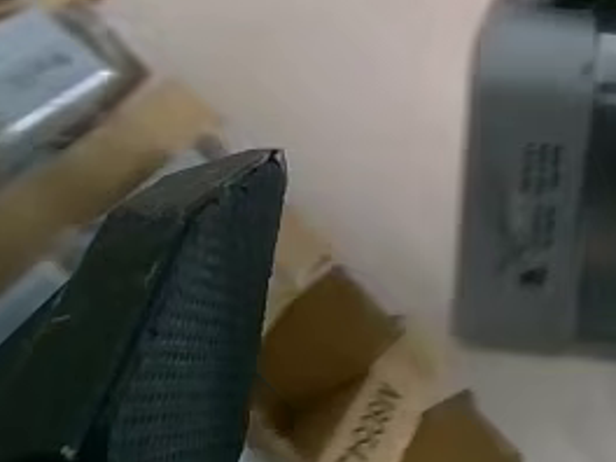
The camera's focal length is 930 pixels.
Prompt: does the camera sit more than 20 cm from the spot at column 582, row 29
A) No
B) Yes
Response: A

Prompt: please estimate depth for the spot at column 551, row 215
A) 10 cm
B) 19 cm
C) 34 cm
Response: A

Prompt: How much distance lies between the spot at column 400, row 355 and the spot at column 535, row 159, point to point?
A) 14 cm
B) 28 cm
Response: A

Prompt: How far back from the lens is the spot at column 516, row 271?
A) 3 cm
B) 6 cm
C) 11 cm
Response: C

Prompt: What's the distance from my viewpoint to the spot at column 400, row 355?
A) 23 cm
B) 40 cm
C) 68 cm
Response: A

